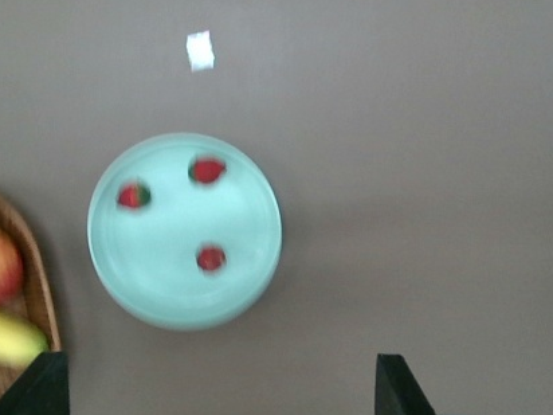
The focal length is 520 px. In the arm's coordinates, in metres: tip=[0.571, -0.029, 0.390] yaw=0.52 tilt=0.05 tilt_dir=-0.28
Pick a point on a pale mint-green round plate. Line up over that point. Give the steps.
Pale mint-green round plate: pixel (146, 246)
Where the gripper would land: (233, 181)
Offset right in the picture ~ -0.095 m
Offset up in the picture ~ -0.069 m
Picture right, in the arm's axes = (cos(yaw), sin(yaw)) = (cos(0.52), sin(0.52)) = (0.868, 0.497)
Picture up, in the arm's axes = (-sin(yaw), cos(yaw)) = (-0.497, 0.868)
Move = offset right * picture right + offset up * picture up = -0.095 * (0.868, 0.497) + (-0.069) * (-0.497, 0.868) = (-0.048, -0.107) m
Target = tip + move = (0.571, -0.029) + (-0.048, -0.107) = (0.523, -0.136) m
Distance to move = sqrt((-0.048)**2 + (-0.107)**2) = 0.117 m
Lined up before moving (within 0.02 m)? 0.117 >= 0.02, so no
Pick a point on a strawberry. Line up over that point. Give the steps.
Strawberry: pixel (206, 168)
Where the gripper would land: (233, 181)
Offset right in the picture ~ -0.028 m
Offset up in the picture ~ 0.015 m
Picture right, in the arm's axes = (cos(yaw), sin(yaw)) = (cos(0.52), sin(0.52)) = (0.868, 0.497)
Picture up, in the arm's axes = (-sin(yaw), cos(yaw)) = (-0.497, 0.868)
Move = offset right * picture right + offset up * picture up = -0.028 * (0.868, 0.497) + 0.015 * (-0.497, 0.868) = (-0.032, -0.001) m
Target = tip + move = (0.571, -0.029) + (-0.032, -0.001) = (0.539, -0.030) m
Distance to move = sqrt((-0.032)**2 + (-0.001)**2) = 0.032 m
Lined up before moving (within 0.02 m)? 0.032 >= 0.02, so no
